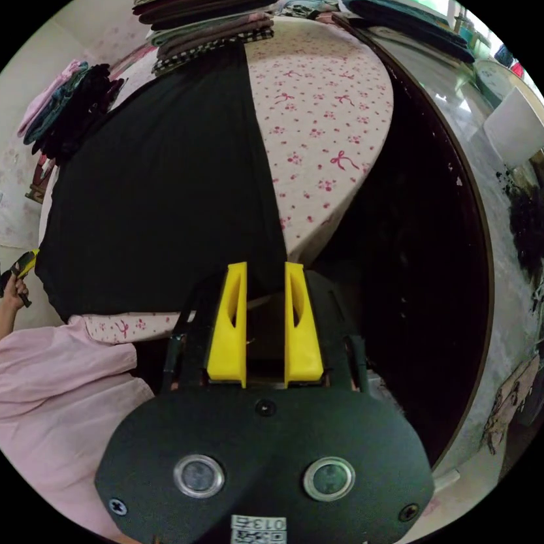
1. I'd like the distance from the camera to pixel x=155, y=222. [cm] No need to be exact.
That's 22 centimeters.
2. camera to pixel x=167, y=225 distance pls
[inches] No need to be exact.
The depth is 9 inches.
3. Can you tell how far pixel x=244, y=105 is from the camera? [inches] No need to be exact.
I'd estimate 9 inches.
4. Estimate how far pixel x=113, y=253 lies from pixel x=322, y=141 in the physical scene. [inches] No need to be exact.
Around 14 inches.
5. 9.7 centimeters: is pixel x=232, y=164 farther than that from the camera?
yes
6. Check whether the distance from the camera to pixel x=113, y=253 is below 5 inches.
no
